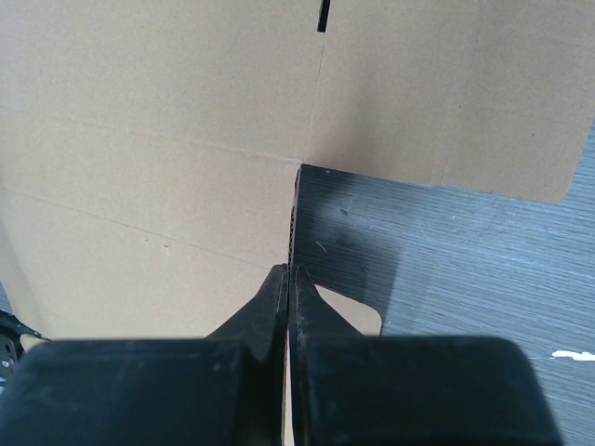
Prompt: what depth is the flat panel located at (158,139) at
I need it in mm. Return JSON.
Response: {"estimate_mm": 222}

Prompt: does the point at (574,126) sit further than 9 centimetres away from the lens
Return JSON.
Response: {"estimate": true}

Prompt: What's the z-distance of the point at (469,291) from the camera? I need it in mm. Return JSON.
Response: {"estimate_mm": 225}

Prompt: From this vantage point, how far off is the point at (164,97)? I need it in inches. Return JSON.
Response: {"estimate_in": 8.3}

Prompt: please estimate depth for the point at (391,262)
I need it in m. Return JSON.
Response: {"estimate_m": 0.233}

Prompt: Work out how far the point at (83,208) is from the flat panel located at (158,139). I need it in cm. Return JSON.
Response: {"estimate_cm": 8.6}

